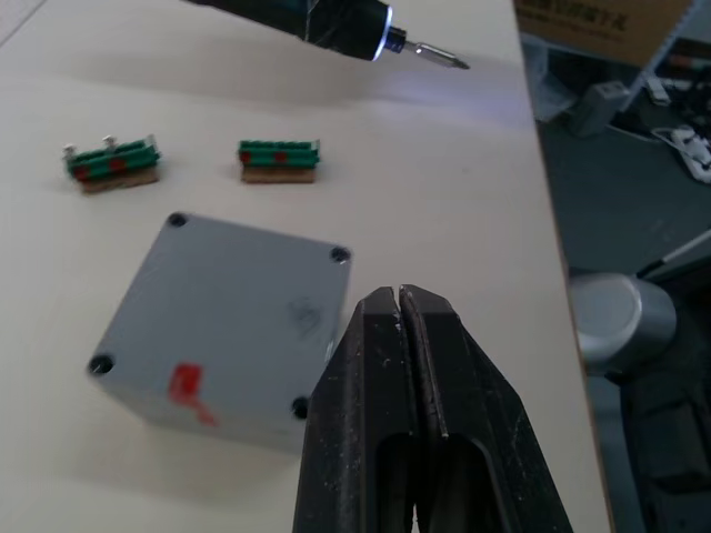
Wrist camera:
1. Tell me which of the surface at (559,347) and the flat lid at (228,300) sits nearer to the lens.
flat lid at (228,300)
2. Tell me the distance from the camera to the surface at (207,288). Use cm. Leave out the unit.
16
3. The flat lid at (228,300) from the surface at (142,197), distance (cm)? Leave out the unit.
13
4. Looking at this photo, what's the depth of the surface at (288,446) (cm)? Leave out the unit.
18
